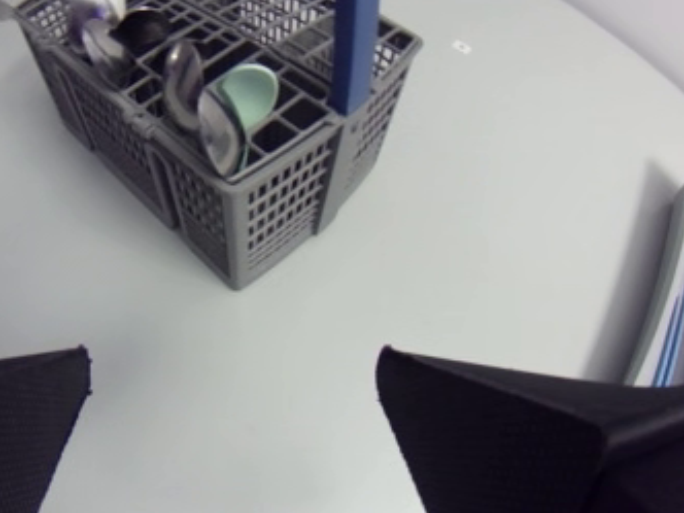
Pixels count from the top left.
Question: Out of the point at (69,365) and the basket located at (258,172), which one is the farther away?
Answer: The basket located at (258,172), it's more distant.

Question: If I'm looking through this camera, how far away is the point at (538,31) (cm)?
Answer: 48.4 cm from the camera.

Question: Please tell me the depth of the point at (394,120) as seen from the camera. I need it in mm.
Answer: About 370 mm from the camera.

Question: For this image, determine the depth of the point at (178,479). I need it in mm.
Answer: 229 mm.

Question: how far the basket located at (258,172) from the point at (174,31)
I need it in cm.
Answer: ~11.5 cm

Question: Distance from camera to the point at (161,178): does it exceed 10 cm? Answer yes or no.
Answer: Yes.

